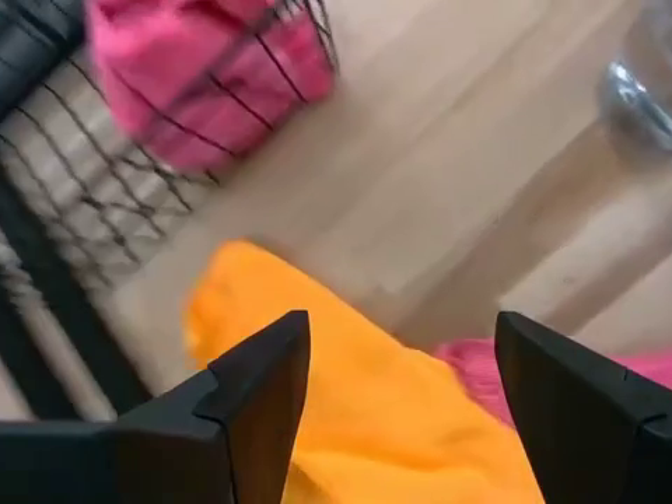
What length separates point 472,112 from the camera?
29.3 centimetres

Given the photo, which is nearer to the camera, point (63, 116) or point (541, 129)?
point (541, 129)

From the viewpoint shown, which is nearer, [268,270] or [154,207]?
[268,270]

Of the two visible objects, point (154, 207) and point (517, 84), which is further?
point (154, 207)

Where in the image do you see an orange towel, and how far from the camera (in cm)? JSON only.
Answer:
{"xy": [364, 406], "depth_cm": 26.2}

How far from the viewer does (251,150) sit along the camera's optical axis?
32.9 cm

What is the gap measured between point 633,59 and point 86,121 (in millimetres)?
382

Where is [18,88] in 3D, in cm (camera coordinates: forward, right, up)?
(38.1, -25.5, 13.1)

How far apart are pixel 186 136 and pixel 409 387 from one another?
19.8 cm

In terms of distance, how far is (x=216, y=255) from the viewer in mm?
328

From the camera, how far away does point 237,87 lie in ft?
0.883

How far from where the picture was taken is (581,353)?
3.09 inches

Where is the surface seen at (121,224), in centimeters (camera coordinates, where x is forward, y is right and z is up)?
(35.4, -16.2, 2.1)

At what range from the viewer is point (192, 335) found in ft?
1.031

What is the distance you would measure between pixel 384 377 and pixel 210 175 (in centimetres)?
18.6

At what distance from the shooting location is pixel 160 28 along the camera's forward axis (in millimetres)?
232

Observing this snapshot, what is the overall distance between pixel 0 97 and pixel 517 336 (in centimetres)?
44.7

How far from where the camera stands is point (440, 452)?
249 mm
